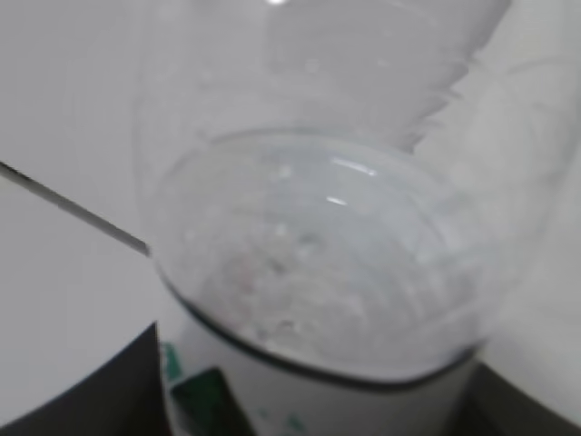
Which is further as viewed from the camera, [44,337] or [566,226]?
[44,337]

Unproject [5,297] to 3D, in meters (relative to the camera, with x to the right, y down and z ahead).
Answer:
(-0.195, 0.065, 0.308)

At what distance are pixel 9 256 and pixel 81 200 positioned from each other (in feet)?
0.196

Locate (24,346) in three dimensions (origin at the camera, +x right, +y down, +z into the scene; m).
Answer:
(-0.189, 0.102, 0.320)

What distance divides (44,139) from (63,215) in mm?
53

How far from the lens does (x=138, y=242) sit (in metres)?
0.329

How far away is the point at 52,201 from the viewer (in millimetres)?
305

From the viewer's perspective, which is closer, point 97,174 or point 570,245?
point 570,245

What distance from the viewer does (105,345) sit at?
33.9 centimetres

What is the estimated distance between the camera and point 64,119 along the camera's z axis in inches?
11.55

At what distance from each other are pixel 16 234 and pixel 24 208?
19 mm

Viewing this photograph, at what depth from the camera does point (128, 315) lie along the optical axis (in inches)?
13.34

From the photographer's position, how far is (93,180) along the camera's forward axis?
0.307 metres

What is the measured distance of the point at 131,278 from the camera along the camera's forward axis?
1.093 feet

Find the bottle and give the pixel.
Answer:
(318, 236)

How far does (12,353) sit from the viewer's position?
0.318 m

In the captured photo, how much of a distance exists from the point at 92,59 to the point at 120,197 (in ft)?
0.303
